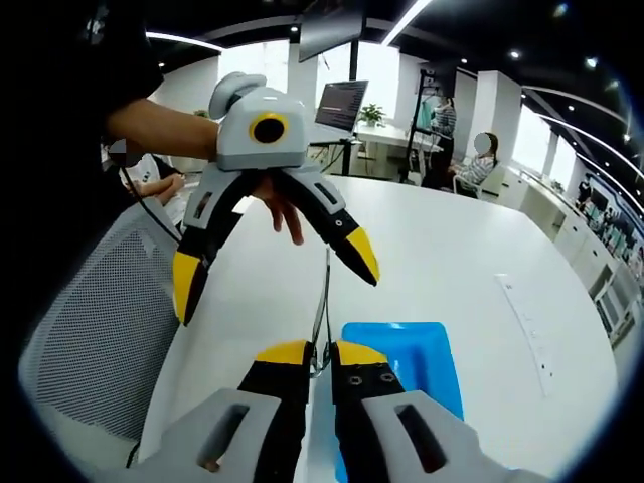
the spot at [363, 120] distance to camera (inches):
104.5
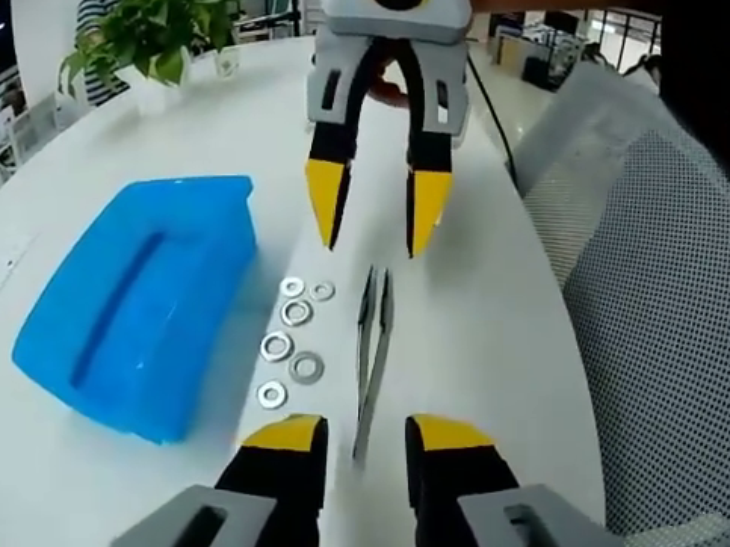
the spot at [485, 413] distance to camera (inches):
5.7
